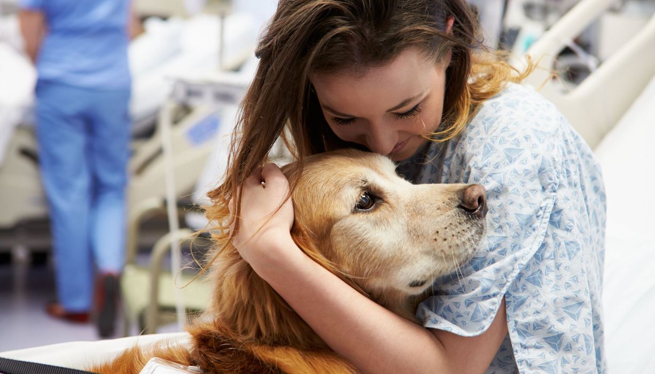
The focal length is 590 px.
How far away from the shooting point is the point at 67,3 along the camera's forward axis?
3111 mm

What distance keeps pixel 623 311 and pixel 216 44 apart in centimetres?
329

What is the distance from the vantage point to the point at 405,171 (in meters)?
1.38

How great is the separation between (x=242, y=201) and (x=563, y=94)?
1.53 metres

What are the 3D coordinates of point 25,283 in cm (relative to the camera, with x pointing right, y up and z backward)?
(-192, -62, -377)

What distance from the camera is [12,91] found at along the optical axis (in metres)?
3.46

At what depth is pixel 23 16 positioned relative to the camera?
314 centimetres

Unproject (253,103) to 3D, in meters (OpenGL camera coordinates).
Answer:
(-0.13, 0.15, -1.07)

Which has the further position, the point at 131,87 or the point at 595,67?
the point at 131,87

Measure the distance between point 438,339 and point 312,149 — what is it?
51cm

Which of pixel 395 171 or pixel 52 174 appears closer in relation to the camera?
pixel 395 171

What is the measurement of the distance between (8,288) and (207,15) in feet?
7.96

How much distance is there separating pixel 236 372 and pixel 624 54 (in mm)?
1793

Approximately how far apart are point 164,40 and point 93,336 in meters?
1.95

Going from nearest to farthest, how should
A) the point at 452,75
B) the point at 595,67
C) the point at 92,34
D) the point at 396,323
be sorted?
the point at 396,323 → the point at 452,75 → the point at 595,67 → the point at 92,34

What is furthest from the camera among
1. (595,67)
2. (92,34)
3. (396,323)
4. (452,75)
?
(92,34)

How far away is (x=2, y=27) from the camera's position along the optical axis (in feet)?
12.7

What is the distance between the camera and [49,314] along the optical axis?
3389 mm

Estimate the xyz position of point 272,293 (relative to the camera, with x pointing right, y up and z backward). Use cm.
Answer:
(-10, -19, -104)

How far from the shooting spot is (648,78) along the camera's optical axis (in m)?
2.16

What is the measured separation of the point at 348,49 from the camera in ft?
3.33

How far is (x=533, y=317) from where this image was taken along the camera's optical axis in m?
0.97

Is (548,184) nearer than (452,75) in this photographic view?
Yes
